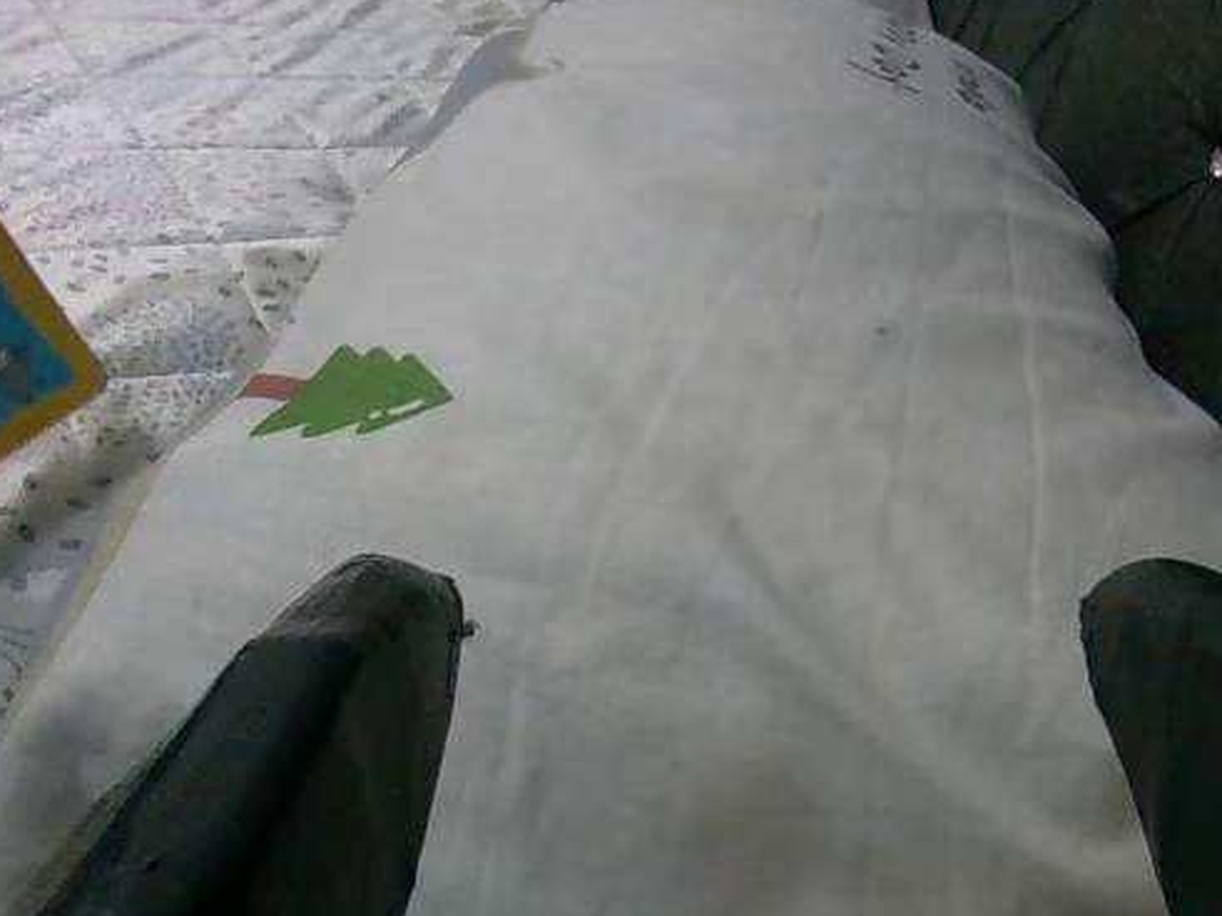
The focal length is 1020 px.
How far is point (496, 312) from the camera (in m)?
0.27
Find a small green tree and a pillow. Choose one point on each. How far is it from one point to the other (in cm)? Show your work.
Small green tree: pixel (374, 392), depth ≈ 25.2 cm
Pillow: pixel (722, 354), depth ≈ 25.5 cm
Gap in the image plane ≈ 8.7 cm
Depth gap = 25.5 - 25.2 = 0.3 cm
Straight-line distance = √(gap in the image plane² + depth gap²) = √(8.7² + 0.3²) = 8.7 cm
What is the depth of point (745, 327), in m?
0.26
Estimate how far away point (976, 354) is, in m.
0.27
